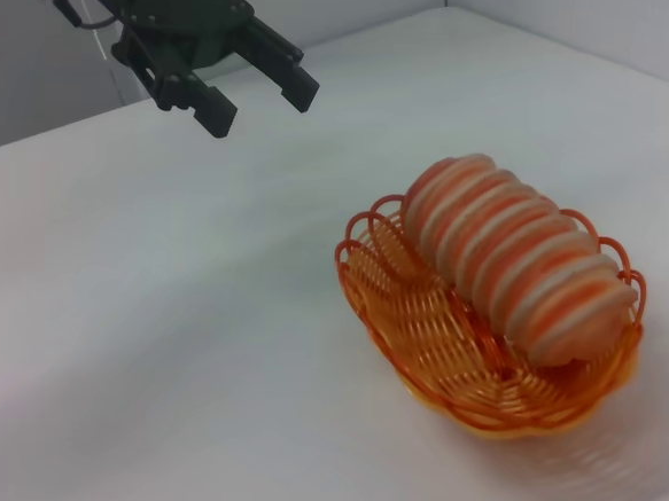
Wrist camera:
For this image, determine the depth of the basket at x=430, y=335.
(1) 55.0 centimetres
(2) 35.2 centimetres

2

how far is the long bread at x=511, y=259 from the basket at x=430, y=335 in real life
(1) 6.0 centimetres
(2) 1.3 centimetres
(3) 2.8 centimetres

1

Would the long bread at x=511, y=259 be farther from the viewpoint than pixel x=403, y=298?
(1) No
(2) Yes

1

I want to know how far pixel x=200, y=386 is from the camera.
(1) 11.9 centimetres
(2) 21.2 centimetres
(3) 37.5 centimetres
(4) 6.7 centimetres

3

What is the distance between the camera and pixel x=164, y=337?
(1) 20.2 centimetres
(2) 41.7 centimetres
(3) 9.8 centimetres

2

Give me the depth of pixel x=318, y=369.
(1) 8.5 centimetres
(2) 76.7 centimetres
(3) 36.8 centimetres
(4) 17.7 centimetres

3

